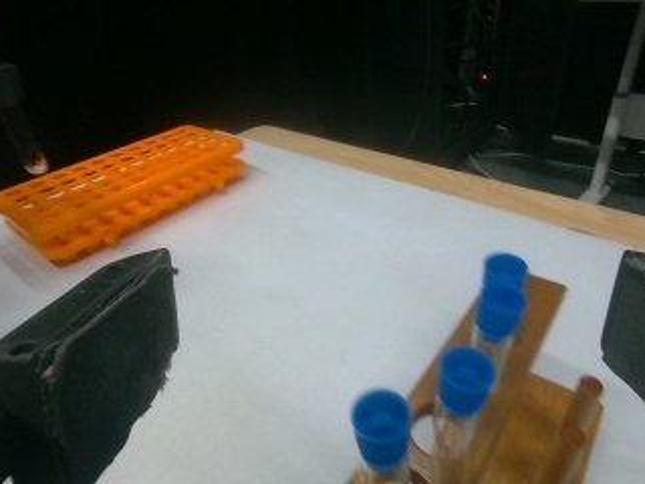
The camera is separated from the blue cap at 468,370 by 0.13 meters.
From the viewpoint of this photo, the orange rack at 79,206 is 0.41 meters away.
